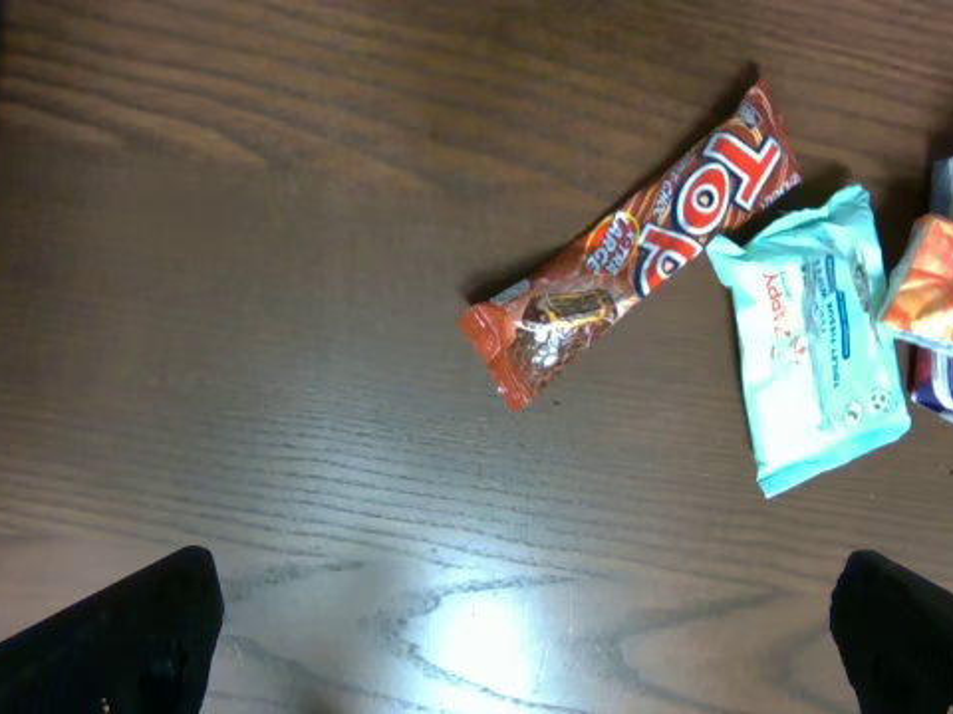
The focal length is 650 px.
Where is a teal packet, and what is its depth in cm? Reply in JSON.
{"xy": [803, 278], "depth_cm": 27.9}
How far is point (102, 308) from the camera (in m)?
0.286
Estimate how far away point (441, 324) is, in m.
0.302
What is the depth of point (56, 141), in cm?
27.5
